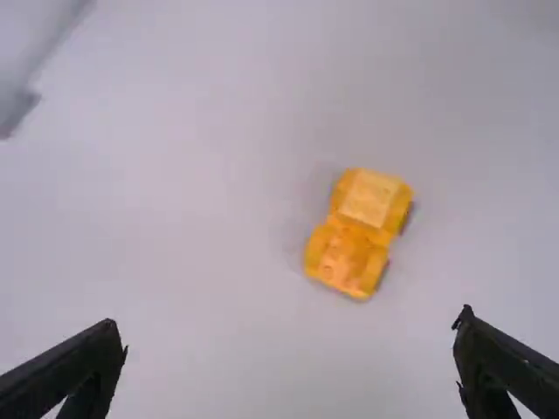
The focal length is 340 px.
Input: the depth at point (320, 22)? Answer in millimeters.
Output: 369 millimeters.
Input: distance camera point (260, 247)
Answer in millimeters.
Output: 291 millimeters.
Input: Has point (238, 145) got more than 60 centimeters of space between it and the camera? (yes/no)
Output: No.
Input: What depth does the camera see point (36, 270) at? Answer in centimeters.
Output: 32.0 centimeters.
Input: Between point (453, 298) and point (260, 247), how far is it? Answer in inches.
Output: 6.1 inches.
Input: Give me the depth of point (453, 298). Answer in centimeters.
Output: 25.2 centimeters.
